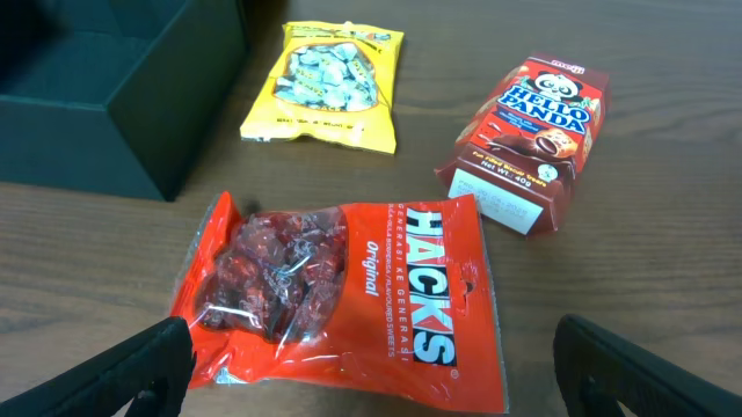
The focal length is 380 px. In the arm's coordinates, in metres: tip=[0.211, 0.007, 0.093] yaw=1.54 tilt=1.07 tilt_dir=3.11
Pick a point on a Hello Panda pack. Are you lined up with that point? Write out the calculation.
Hello Panda pack: at (529, 134)
Spot straight below the gripper: (363, 412)
Error right in the image ≈ 0.100 m
Error up in the image ≈ 0.148 m
Image right, in the arm's axes = (cos(yaw), sin(yaw)) = (cos(1.54), sin(1.54)) = (0.031, 1.000)
Image up, in the arm's axes = (-sin(yaw), cos(yaw)) = (-1.000, 0.031)
Move = error right × image right + error up × image up = 0.100 × (0.031, 1.000) + 0.148 × (-1.000, 0.031) = (-0.145, 0.105) m
Goal = tip + move = (0.211, 0.007) + (-0.145, 0.105) = (0.066, 0.112) m
Distance to move = √((-0.145)² + 0.105²) = 0.179 m
Lined up (within 0.02 m)? 0.179 ≥ 0.02, so no
